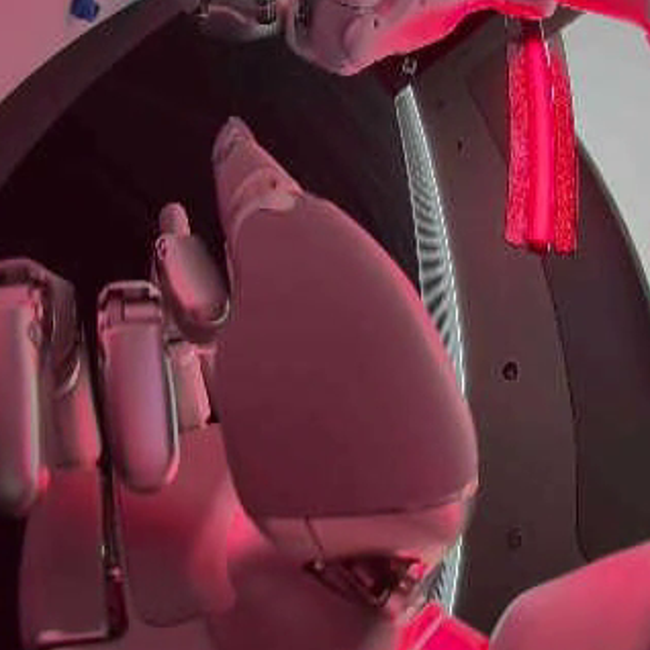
Question: Please determine whether point (483, 84) is closer to the camera than point (133, 7). Answer yes or no.
Answer: No.

Question: the camera and point (469, 180) less than 3.8 m apart? Answer yes or no.
Answer: Yes.

Question: farther from camera: point (48, 93) than point (493, 162)? Answer yes or no.
Answer: No.

Question: How far off is point (452, 262) from whoever took this picture? Use m.
Answer: 1.62 m.

Question: What depth does the camera see point (452, 231) at? Use m.
Answer: 1.67 m.

